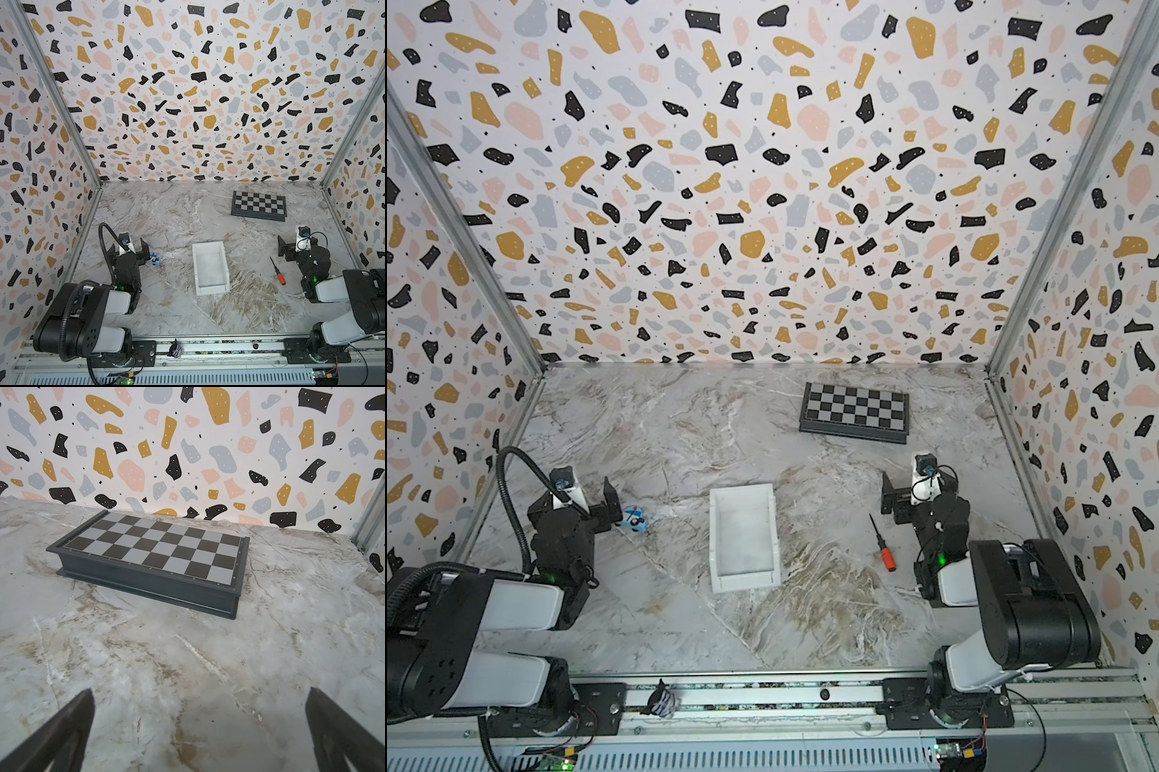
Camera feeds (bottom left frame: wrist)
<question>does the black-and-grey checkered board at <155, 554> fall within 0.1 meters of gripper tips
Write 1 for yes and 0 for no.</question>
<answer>0</answer>
